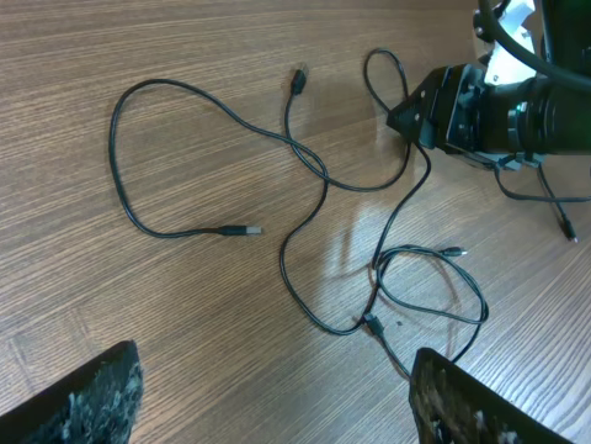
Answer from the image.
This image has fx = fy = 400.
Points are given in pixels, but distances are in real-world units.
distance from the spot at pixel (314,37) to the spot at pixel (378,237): 21.5 cm.
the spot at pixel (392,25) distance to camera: 48.3 cm.
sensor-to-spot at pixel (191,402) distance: 26.5 cm.
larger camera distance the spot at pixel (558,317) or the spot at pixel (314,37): The spot at pixel (558,317).
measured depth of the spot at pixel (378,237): 38.4 cm.
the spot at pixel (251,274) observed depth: 31.1 cm.
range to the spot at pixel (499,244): 47.2 cm.
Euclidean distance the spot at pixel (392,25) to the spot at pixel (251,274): 35.9 cm.
